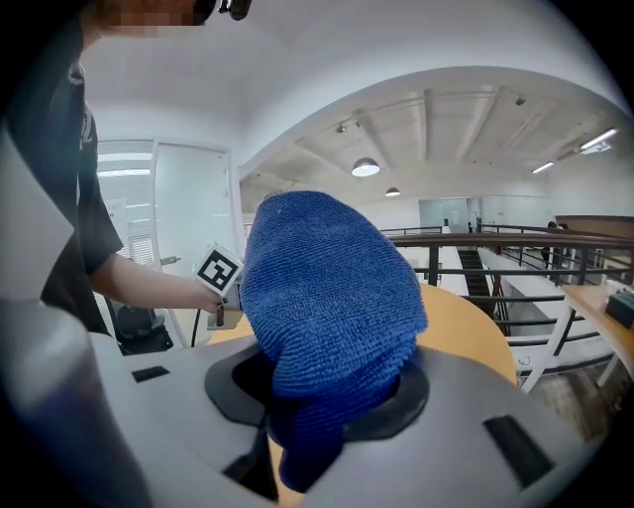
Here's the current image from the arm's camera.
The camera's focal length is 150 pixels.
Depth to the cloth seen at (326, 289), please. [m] About 0.067 m.
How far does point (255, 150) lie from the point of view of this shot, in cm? About 157.5 cm.
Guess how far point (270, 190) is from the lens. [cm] About 438.7 cm.
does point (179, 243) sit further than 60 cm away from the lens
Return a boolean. True
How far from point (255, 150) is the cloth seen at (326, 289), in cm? About 216.6 cm.
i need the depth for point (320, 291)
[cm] About 6.6 cm.
